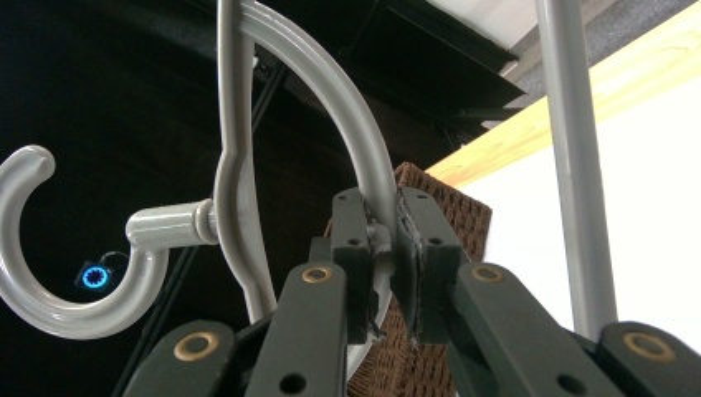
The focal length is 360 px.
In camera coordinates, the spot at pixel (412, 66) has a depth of 145.6 cm.
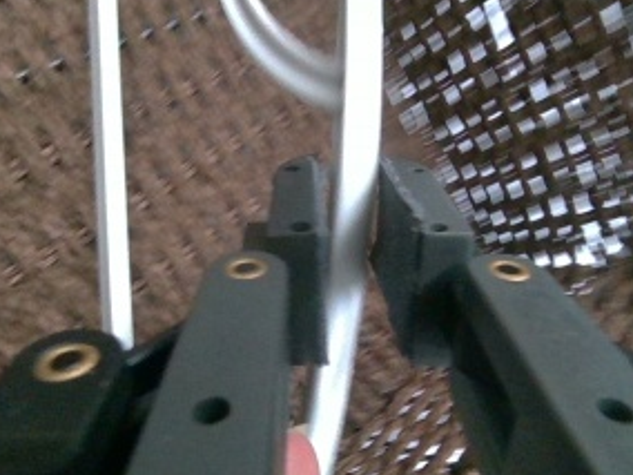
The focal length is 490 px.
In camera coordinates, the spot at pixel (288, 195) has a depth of 9.3 cm.
